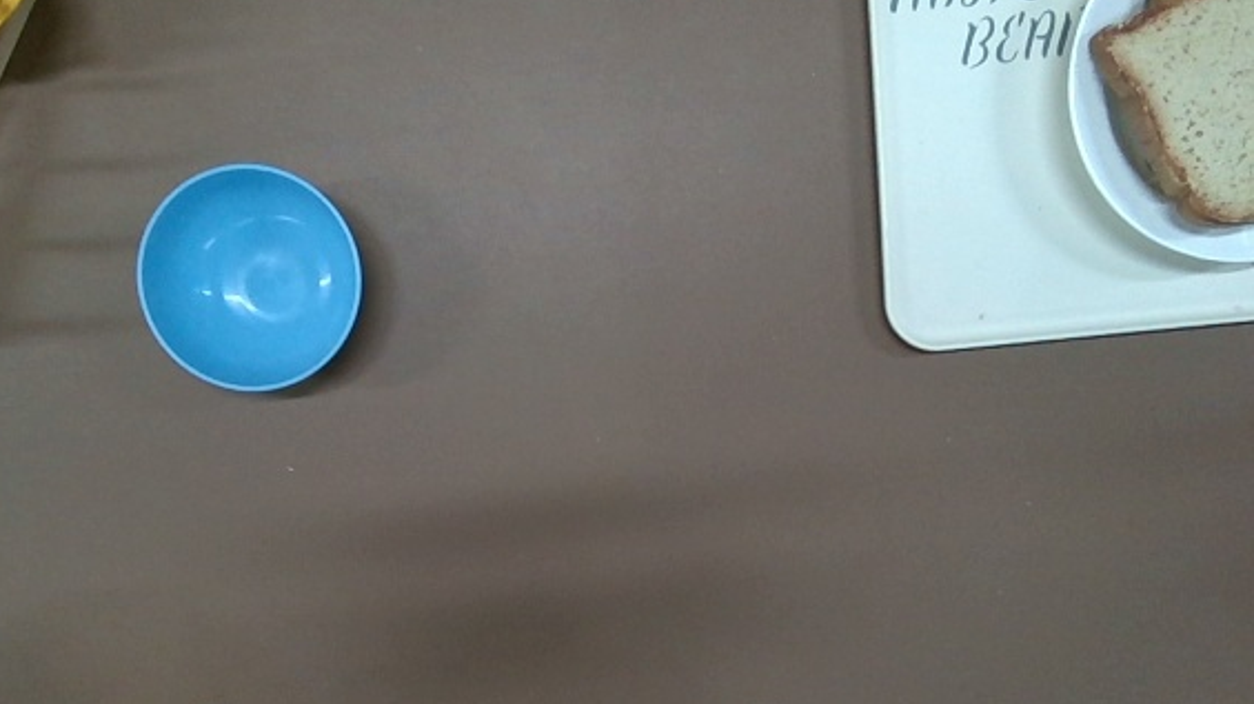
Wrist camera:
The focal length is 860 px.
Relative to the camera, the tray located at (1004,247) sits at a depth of 55.9 cm.
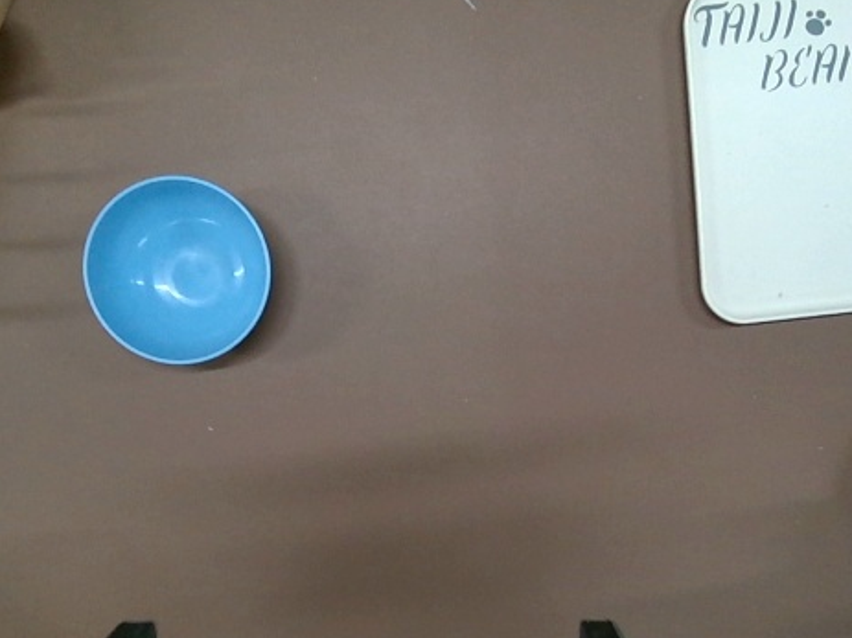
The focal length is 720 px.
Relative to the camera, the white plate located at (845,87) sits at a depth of 55.2 cm.
